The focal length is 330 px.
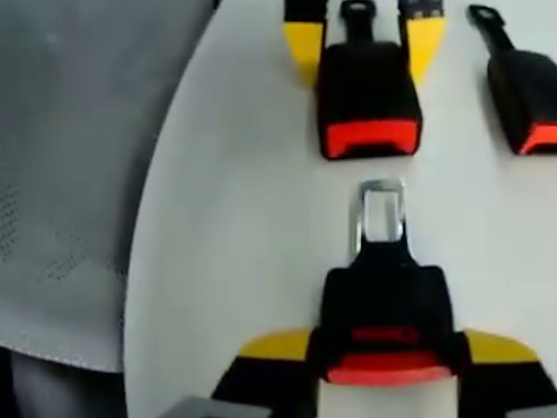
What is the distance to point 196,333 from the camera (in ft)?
0.471

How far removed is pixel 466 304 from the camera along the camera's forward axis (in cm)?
11.8

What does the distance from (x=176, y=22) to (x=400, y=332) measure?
0.304 m

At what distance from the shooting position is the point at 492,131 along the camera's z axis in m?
0.147

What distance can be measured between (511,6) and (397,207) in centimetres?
23.3

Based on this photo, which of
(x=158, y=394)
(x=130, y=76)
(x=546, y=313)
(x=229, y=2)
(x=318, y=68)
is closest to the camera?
(x=546, y=313)

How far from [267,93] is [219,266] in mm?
108

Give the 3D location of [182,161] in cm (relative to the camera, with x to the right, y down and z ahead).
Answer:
(-5.8, -2.7, 18.8)

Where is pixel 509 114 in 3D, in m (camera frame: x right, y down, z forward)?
(0.117, -0.049, 0.132)

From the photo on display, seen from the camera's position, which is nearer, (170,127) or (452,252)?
(452,252)

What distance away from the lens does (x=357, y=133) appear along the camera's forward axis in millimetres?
141

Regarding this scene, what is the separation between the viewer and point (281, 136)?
177 millimetres

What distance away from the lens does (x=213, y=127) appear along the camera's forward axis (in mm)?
193

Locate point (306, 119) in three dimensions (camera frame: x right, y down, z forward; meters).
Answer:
(0.014, -0.050, 0.179)

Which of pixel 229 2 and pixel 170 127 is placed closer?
pixel 170 127

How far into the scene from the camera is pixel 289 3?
0.142m

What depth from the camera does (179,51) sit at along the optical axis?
269 millimetres

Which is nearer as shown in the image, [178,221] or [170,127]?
[178,221]

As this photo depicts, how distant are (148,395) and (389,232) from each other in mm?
146

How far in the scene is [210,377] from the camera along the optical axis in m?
0.134

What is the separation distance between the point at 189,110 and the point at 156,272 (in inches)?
4.14

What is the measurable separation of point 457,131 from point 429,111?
2.0cm

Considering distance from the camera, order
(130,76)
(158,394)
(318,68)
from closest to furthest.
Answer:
(158,394), (318,68), (130,76)
